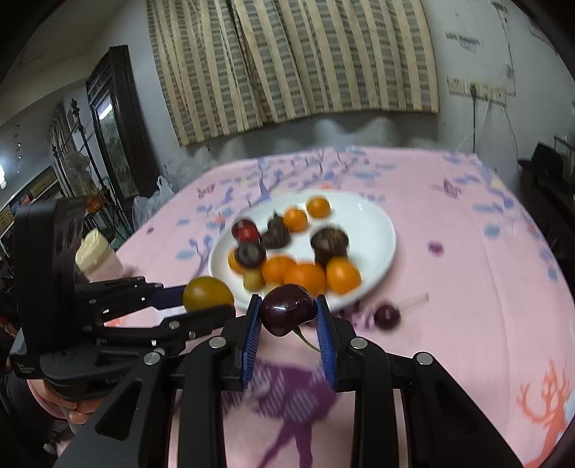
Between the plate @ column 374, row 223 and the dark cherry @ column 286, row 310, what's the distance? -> 9.6in
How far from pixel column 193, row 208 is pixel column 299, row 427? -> 20.7in
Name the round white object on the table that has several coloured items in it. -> It is a white bowl or dish.
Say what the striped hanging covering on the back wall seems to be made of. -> It seems to be made of fabric.
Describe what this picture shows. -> A black gripper holds a small dark red fruit above a table with a pink patterned cover, where a white dish of round fruits sits in front of a curtained wall.
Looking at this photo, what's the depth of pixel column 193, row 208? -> 20.8in
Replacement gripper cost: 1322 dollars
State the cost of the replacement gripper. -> 1322 dollars
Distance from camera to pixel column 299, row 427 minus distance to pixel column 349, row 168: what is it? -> -13.8in
